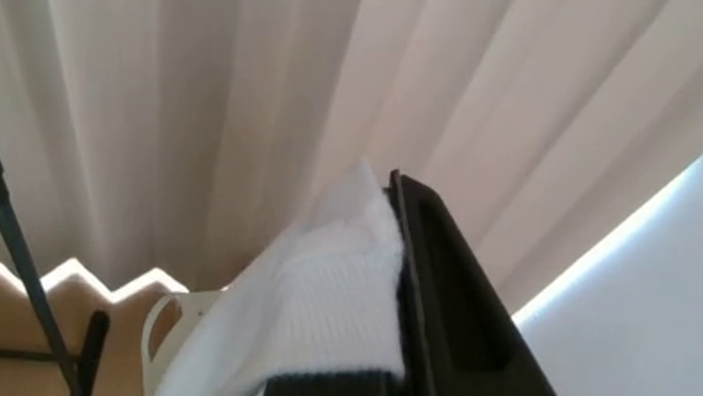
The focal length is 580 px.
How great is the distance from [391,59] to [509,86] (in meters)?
0.182

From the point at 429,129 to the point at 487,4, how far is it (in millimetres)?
246

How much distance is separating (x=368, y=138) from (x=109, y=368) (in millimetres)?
820

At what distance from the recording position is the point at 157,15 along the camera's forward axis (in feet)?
2.756

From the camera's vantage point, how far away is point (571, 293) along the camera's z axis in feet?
4.200

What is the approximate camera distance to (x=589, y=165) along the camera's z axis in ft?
3.321

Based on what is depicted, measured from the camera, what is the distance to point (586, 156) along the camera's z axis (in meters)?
0.990

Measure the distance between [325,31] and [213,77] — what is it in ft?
0.630

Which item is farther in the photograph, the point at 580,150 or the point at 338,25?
the point at 580,150

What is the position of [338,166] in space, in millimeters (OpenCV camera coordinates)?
(-22, -52, 1007)

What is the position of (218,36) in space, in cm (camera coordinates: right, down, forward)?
(-18.3, -22.2, 80.9)

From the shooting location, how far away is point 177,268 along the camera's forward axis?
1.380 metres

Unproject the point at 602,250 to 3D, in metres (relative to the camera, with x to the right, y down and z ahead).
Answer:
(0.515, 0.109, 1.203)

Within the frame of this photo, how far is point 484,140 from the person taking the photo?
0.970 m

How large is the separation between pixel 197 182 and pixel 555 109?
2.088 ft

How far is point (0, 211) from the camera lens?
666mm

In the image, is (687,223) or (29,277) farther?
(687,223)

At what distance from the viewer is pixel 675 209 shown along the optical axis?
102.4cm

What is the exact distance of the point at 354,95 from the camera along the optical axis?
88.7 centimetres

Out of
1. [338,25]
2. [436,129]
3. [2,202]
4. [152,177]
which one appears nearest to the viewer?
[2,202]

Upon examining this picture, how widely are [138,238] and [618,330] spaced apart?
101.2cm

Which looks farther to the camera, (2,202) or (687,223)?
(687,223)

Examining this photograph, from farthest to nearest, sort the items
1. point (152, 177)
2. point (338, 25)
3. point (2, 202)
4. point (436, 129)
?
point (152, 177) > point (436, 129) > point (338, 25) > point (2, 202)
